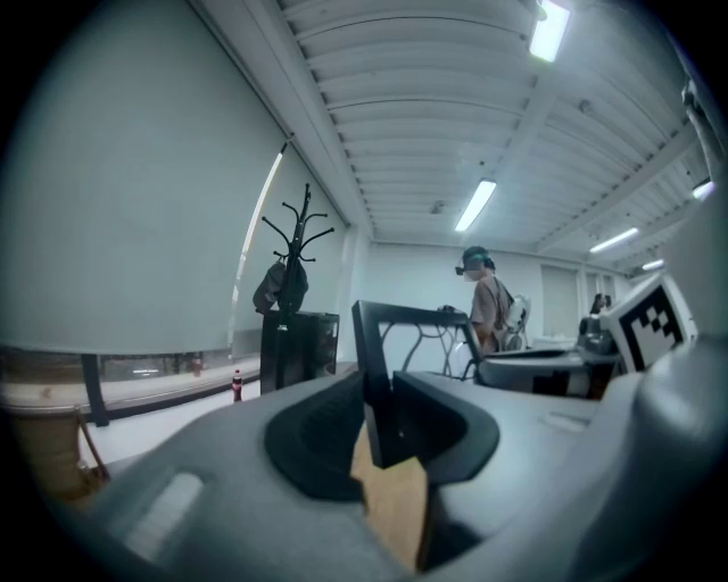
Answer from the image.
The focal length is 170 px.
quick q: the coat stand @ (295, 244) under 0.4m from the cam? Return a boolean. False
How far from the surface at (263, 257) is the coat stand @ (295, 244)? 0.53m
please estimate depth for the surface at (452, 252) 3.34m
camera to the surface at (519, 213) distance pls 2.08m
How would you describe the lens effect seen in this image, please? Strong fisheye distortion with dark corners.
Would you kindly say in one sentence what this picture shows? It shows a wide-angle view past a grey and black gripper into an indoor room where a person wearing a headset is standing.
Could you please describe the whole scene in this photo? This is a fisheye view of a white-walled room with a ribbed ceiling and long light fixtures, with grey and black gripper parts filling the foreground. A person wearing a headset stands in the background, and a black coat stand with something dark hanging on it is beside a large pale window blind on the left. A black-and-white square marker is visible on the right.
